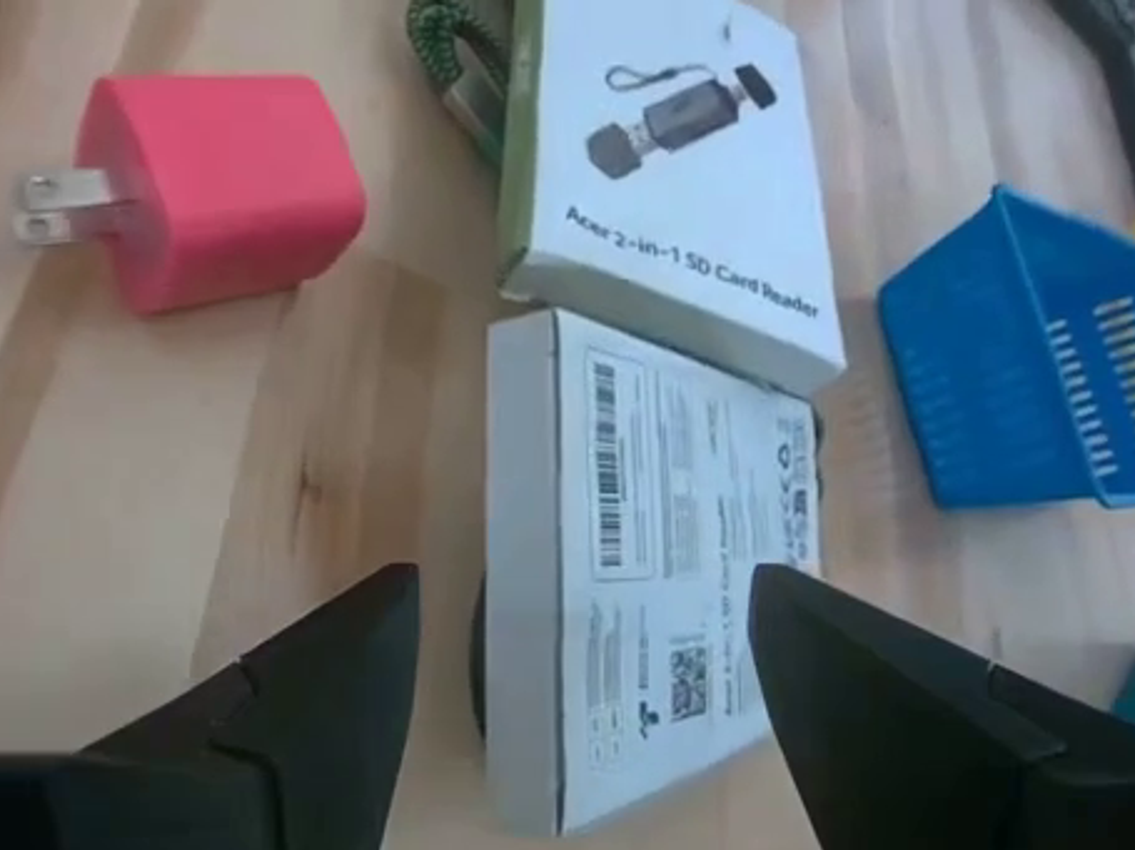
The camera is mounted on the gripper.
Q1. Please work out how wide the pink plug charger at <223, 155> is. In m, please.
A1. 0.056 meters.

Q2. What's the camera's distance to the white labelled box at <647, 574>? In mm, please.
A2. 148 millimeters.

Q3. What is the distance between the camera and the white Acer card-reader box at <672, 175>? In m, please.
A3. 0.187 meters.

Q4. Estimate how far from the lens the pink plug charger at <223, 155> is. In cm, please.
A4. 13.6 centimeters.

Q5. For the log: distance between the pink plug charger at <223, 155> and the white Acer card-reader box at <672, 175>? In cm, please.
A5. 10.1 centimeters.

